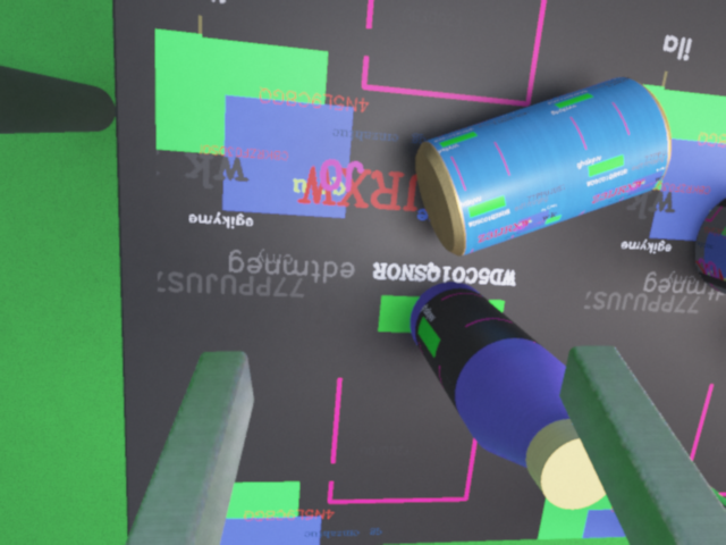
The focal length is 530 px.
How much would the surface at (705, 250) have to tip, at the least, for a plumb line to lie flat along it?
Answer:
~0 degrees.
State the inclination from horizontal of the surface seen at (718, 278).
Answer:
~89 degrees.
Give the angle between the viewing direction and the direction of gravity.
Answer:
~17 degrees.
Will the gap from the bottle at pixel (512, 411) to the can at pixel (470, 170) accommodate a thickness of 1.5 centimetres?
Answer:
Yes.
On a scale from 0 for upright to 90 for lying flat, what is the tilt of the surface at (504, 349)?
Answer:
~0 degrees.
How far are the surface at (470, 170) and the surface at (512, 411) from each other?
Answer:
~11.7 centimetres.
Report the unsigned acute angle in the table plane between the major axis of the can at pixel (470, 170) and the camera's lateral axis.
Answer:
~17 degrees.
